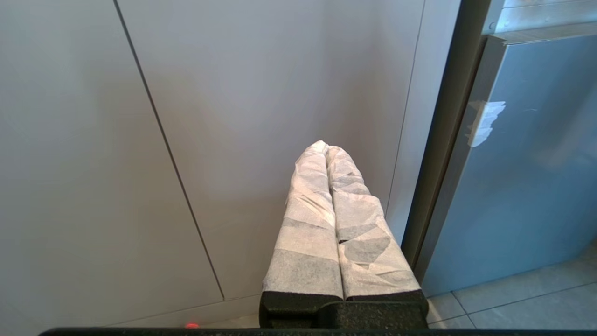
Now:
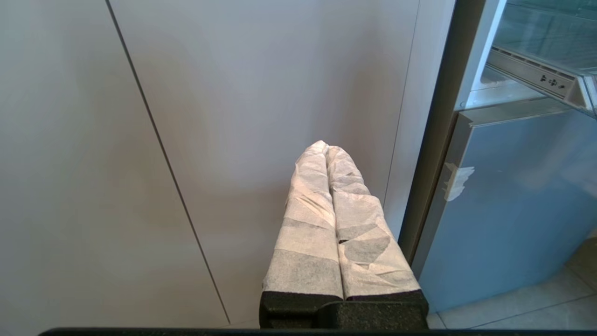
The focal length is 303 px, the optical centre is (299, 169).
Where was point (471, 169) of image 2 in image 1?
[501, 104]
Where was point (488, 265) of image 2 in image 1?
[511, 236]
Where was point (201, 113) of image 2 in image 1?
[184, 16]
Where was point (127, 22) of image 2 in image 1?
out of view
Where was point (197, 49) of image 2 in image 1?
out of view
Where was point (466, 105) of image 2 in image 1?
[497, 28]
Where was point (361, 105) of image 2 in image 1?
[375, 20]
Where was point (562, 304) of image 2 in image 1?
[591, 284]
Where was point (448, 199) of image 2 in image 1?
[474, 145]
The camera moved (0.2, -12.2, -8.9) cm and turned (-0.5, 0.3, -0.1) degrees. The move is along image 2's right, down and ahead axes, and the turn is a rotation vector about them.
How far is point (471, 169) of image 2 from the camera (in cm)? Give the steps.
Match in image 1: (501, 104)
Lens distortion: small
Without the rotation = (501, 104) rotated by (0.5, -0.3, 0.1) degrees = (499, 102)
Parallax in y = 102 - 169 = -67 px
Pixels from centre = 102 - 169 = -67 px
Depth = (focal length * move down - pixels from centre * move ahead) / parallax = (303 * (-12.2) - (-67) * (-8.9)) / (-67) = (-3696.6 - 596.3) / (-67) = -4292.9 / (-67) = 64.1 cm
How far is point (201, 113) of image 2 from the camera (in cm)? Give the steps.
Match in image 1: (184, 16)
Lens distortion: small
Without the rotation = (184, 16) rotated by (0.5, -0.3, 0.1) degrees = (182, 12)
Parallax in y = 12 - 113 = -101 px
Pixels from centre = 12 - 169 = -157 px
Depth = (focal length * move down - pixels from centre * move ahead) / parallax = (303 * (-12.2) - (-157) * (-8.9)) / (-101) = (-3696.6 - 1397.3) / (-101) = -5093.9 / (-101) = 50.4 cm
